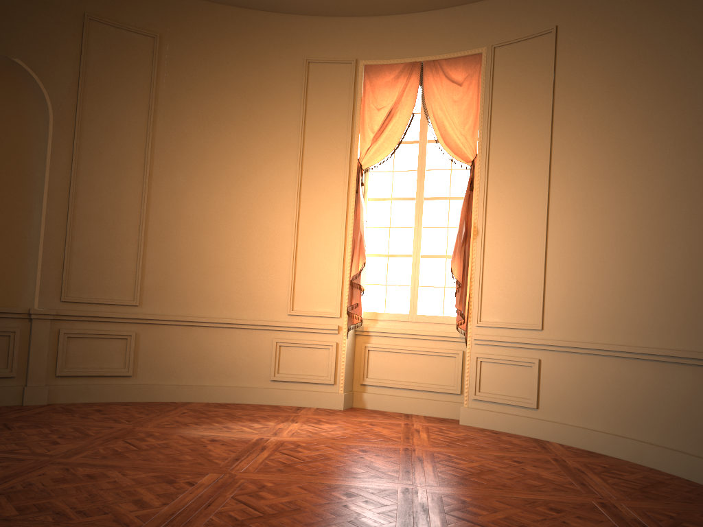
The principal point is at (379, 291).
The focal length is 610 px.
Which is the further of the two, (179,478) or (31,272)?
(31,272)

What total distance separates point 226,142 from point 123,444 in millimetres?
3498

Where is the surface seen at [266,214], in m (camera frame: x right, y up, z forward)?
(-1.22, 0.83, 6.57)

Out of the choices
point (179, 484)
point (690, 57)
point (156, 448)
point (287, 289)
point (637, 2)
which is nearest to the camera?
point (179, 484)

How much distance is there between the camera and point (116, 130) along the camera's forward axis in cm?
610

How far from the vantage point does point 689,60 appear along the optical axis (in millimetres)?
4503

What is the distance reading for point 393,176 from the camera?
6680 mm

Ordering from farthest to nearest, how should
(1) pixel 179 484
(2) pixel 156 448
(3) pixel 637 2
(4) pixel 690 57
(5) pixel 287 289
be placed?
(5) pixel 287 289, (3) pixel 637 2, (4) pixel 690 57, (2) pixel 156 448, (1) pixel 179 484

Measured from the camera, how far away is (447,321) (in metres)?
6.34

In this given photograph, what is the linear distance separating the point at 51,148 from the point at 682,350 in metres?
5.73

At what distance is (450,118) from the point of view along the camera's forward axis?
628 centimetres

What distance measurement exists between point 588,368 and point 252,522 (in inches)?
130

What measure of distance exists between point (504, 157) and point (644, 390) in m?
2.54

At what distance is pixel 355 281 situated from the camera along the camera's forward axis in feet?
21.0

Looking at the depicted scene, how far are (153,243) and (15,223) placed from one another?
4.09 feet

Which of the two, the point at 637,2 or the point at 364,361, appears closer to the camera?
the point at 637,2

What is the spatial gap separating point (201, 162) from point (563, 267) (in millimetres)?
3844

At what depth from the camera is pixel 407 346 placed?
256 inches

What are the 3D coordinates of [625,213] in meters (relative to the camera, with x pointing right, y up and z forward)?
(2.00, 0.64, 4.94)

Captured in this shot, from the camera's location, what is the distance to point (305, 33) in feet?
21.9

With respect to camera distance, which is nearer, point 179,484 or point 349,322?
point 179,484

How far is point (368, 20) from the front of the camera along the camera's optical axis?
21.7ft

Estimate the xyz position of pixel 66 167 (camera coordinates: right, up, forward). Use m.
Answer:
(-3.00, 1.19, 5.83)
